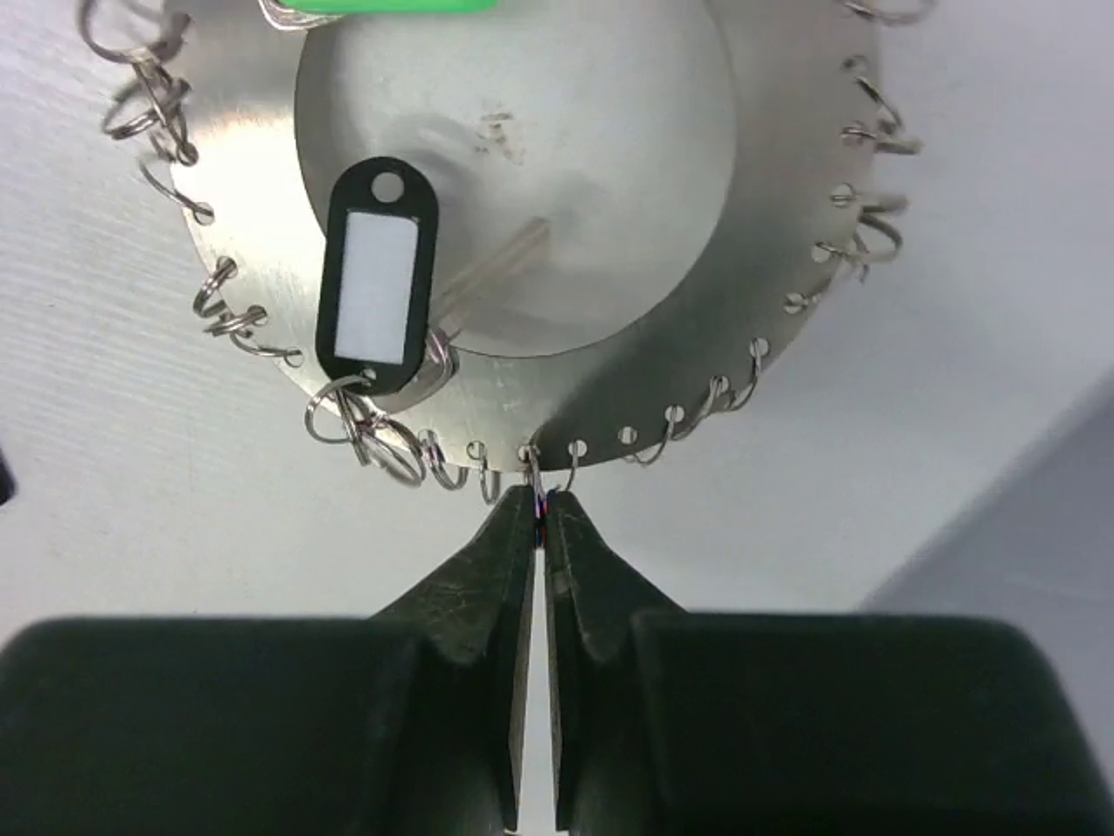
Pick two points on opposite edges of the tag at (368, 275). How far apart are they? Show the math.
Real span ≈ 2.2 cm
Edge pixels: (324, 271), (430, 282)
Apparent span = sqrt((430 - 324)^2 + (282 - 271)^2) = 107 px
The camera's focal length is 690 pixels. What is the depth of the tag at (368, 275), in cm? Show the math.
Depth = focal length * real span / apparent span = 690 * 2.2 / 107 = 14.2 cm
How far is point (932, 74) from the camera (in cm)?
14.8
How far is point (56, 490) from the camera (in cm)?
21.3
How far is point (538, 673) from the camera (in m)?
0.275
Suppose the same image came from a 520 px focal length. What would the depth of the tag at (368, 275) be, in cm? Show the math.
Depth = focal length * real span / apparent span = 520 * 2.2 / 107 = 10.7 cm
